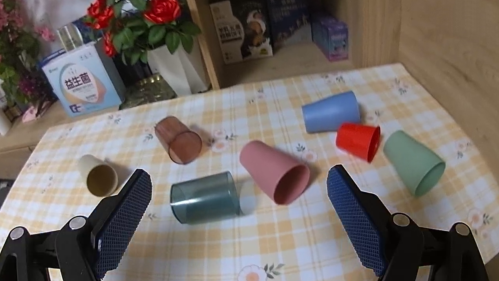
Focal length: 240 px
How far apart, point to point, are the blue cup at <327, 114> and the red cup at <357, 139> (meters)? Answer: 0.081
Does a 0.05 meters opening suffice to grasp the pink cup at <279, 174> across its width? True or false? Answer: false
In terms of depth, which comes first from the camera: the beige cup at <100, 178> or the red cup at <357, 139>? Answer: red cup
